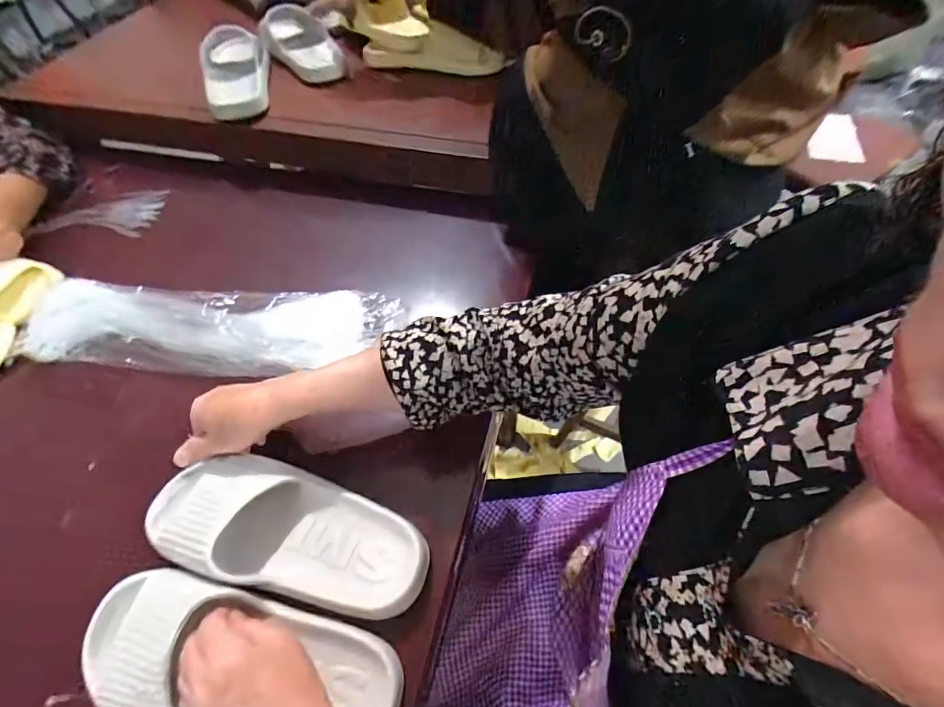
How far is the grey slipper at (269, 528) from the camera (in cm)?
39.8
